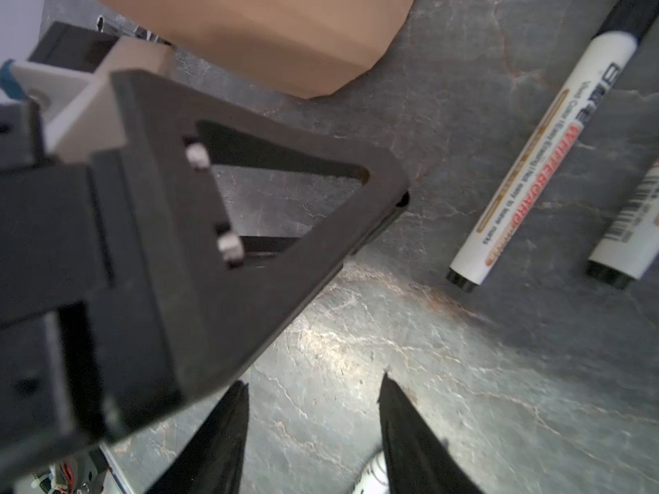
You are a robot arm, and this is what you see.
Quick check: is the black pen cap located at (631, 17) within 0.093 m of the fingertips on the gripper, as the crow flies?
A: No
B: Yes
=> A
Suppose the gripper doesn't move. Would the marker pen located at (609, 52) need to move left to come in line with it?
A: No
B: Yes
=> B
